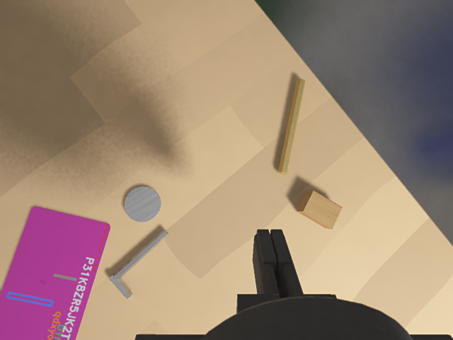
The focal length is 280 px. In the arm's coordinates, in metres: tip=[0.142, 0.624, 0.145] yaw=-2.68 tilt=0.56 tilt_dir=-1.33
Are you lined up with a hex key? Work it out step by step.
Hex key: at (134, 262)
Going straight down, the gripper lands at: (243, 235)
Offset right in the image ≈ -0.079 m
Offset up in the image ≈ -0.017 m
Image right, in the arm's axes = (cos(yaw), sin(yaw)) = (cos(-2.68), sin(-2.68)) = (-0.895, -0.445)
Image up, in the arm's axes = (-sin(yaw), cos(yaw)) = (0.445, -0.895)
Move = offset right · image right + offset up · image up = -0.079 · (-0.895, -0.445) + (-0.017) · (0.445, -0.895) = (0.063, 0.050) m
Target = tip + move = (0.142, 0.624) + (0.063, 0.050) = (0.205, 0.674) m
Distance to move = √(0.063² + 0.050²) = 0.080 m
Lined up (within 0.02 m)? 0.080 ≥ 0.02, so no
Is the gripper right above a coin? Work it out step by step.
Coin: at (142, 204)
Going straight down, the gripper lands at: (243, 235)
Offset right in the image ≈ -0.075 m
Offset up in the image ≈ 0.023 m
Image right, in the arm's axes = (cos(yaw), sin(yaw)) = (cos(-2.68), sin(-2.68)) = (-0.895, -0.445)
Image up, in the arm's axes = (-sin(yaw), cos(yaw)) = (0.445, -0.895)
Move = offset right · image right + offset up · image up = -0.075 · (-0.895, -0.445) + 0.023 · (0.445, -0.895) = (0.077, 0.013) m
Target = tip + move = (0.142, 0.624) + (0.077, 0.013) = (0.219, 0.637) m
Distance to move = √(0.077² + 0.013²) = 0.078 m
Lined up (within 0.02 m)? 0.078 ≥ 0.02, so no
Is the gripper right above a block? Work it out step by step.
Block: at (319, 209)
Going straight down, the gripper lands at: (243, 235)
Offset right in the image ≈ 0.057 m
Offset up in the image ≈ 0.020 m
Image right, in the arm's axes = (cos(yaw), sin(yaw)) = (cos(-2.68), sin(-2.68)) = (-0.895, -0.445)
Image up, in the arm's axes = (-sin(yaw), cos(yaw)) = (0.445, -0.895)
Move = offset right · image right + offset up · image up = 0.057 · (-0.895, -0.445) + 0.020 · (0.445, -0.895) = (-0.042, -0.043) m
Target = tip + move = (0.142, 0.624) + (-0.042, -0.043) = (0.100, 0.581) m
Distance to move = √((-0.042)² + (-0.043)²) = 0.060 m
Lined up (within 0.02 m)? 0.060 ≥ 0.02, so no
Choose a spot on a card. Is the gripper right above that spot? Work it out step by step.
Card: at (51, 276)
Going straight down, the gripper lands at: (243, 235)
Offset right in the image ≈ -0.132 m
Offset up in the image ≈ -0.026 m
Image right, in the arm's axes = (cos(yaw), sin(yaw)) = (cos(-2.68), sin(-2.68)) = (-0.895, -0.445)
Image up, in the arm's axes = (-sin(yaw), cos(yaw)) = (0.445, -0.895)
Move = offset right · image right + offset up · image up = -0.132 · (-0.895, -0.445) + (-0.026) · (0.445, -0.895) = (0.107, 0.082) m
Target = tip + move = (0.142, 0.624) + (0.107, 0.082) = (0.249, 0.706) m
Distance to move = √(0.107² + 0.082²) = 0.135 m
Lined up (within 0.02 m)? 0.135 ≥ 0.02, so no
